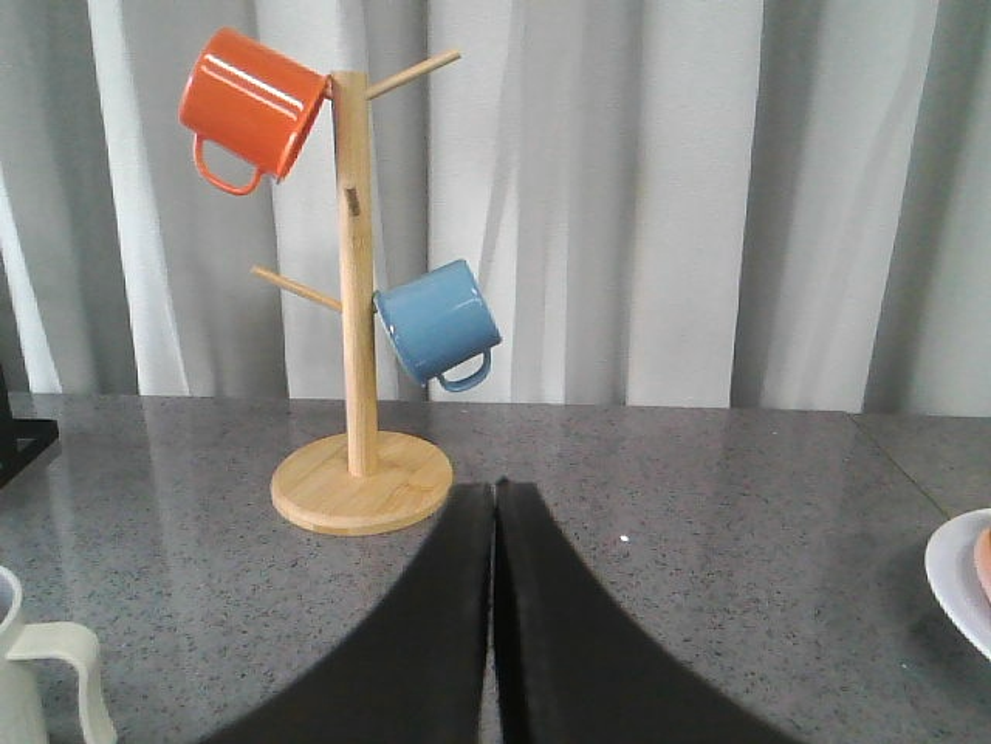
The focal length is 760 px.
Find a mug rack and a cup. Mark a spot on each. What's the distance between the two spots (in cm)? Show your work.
Mug rack: at (360, 481), depth ≈ 55.3 cm
Cup: at (253, 101), depth ≈ 43.4 cm
Difference across the image ≈ 23.8 cm
Depth difference = 55.3 − 43.4 = 11.9 cm
Total distance = √(difference across the image² + depth difference²) = √(23.8² + 11.9²) = 26.6 cm
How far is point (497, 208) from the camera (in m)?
0.633
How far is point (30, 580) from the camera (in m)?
0.458
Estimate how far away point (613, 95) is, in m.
0.625
